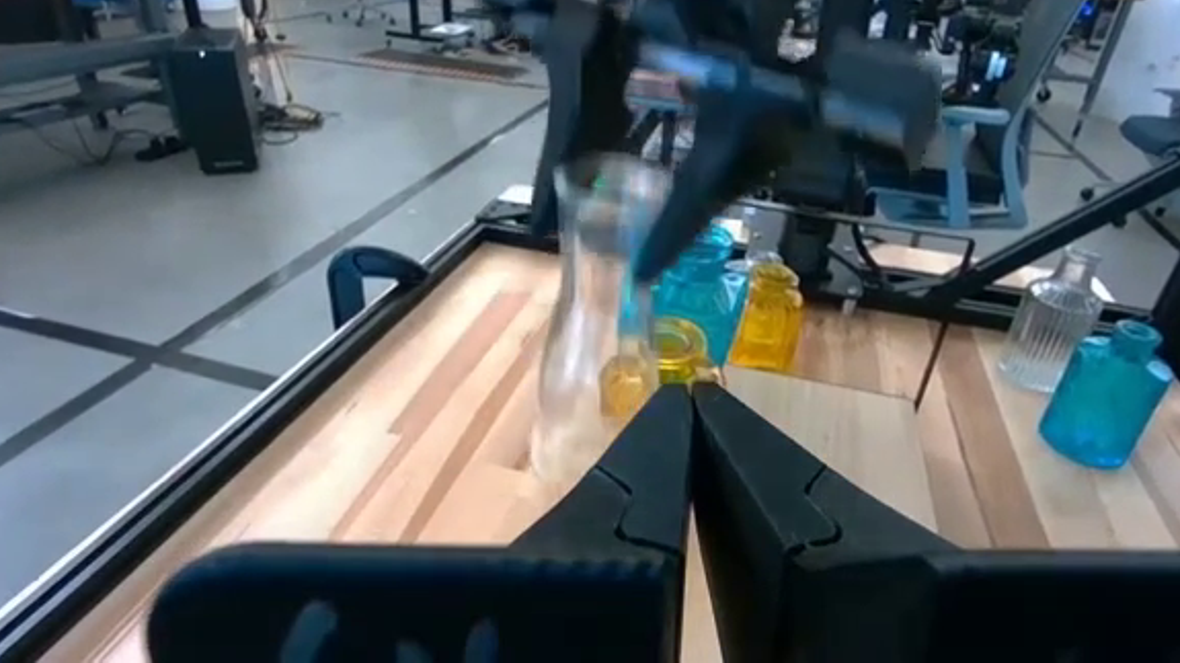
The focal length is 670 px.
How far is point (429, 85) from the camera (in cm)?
488.5
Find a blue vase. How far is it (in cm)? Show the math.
Position in the image: (1115, 382)
Edge pixels: (1072, 458), (1146, 325)
Size in pixels = sqrt((1146 - 1072)^2 + (458 - 325)^2) = 152 px
True size ≈ 11.5 cm
Depth = focal length * true size / size in pixels = 670 * 11.5 / 152 = 50.7 cm
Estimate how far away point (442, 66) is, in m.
5.34
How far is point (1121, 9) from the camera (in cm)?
449.4
